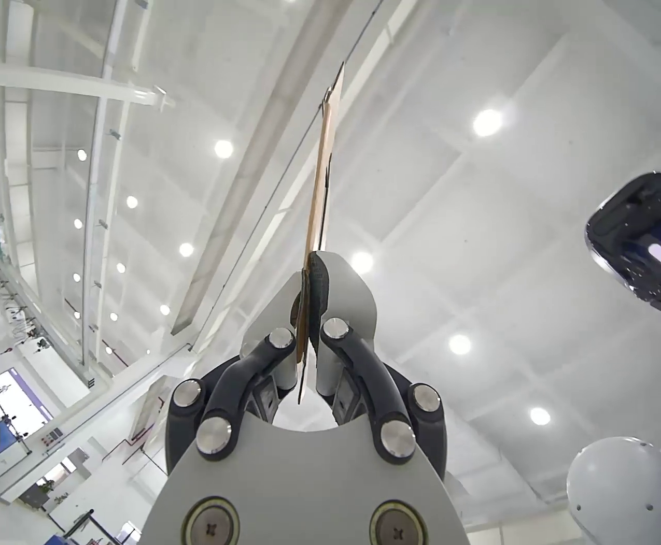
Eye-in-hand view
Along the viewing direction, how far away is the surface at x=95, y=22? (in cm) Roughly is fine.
That's 265 centimeters.

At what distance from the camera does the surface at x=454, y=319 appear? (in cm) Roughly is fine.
The surface at x=454, y=319 sits about 376 centimeters away.

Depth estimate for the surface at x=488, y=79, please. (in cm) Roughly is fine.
Looks like 240 centimeters.

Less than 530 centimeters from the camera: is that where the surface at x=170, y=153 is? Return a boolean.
True

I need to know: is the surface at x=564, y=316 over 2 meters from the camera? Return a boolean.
True

